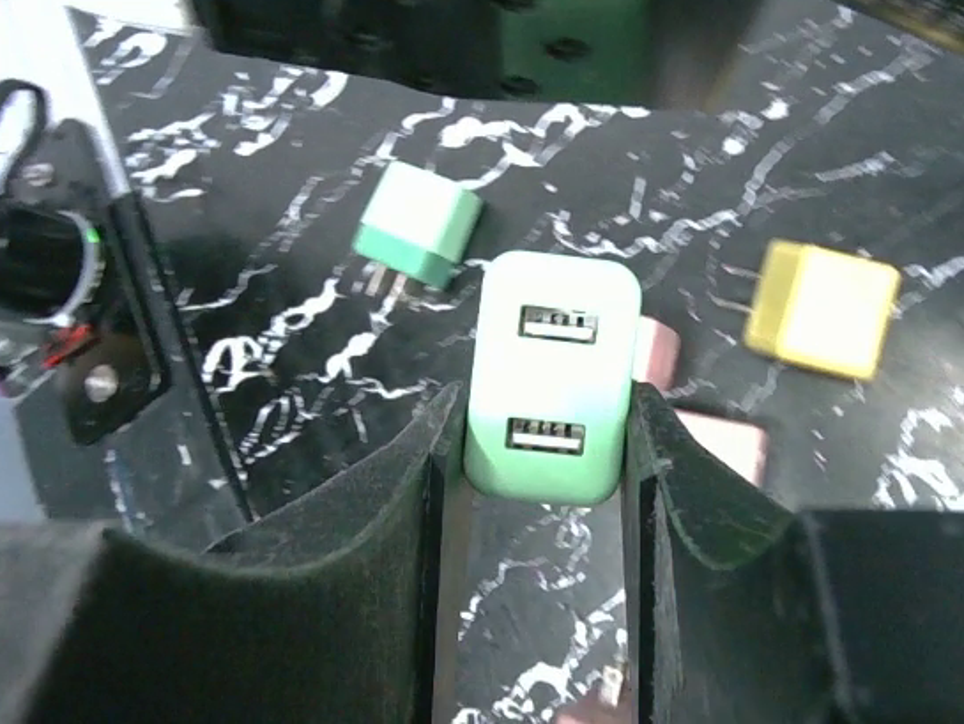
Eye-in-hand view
the yellow charger is the destination; in depth from the camera, the mint USB plug goes farther
The yellow charger, as compared with the mint USB plug, is found further to the right in the image.
